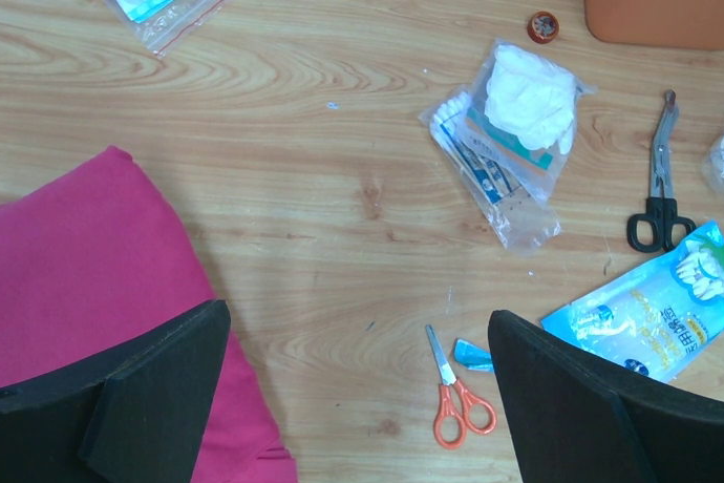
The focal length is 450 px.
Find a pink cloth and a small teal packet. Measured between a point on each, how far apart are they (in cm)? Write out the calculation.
Pink cloth: pixel (51, 273), depth ≈ 26.0 cm
Small teal packet: pixel (645, 322), depth ≈ 35.3 cm
Difference across the image ≈ 40.6 cm
Depth difference = 35.3 - 26.0 = 9.3 cm
Distance = sqrt(difference across the image^2 + depth difference^2) = sqrt(40.6^2 + 9.3^2) = 41.7 cm
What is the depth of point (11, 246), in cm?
25.6
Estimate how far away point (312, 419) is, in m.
0.33
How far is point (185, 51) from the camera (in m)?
0.34
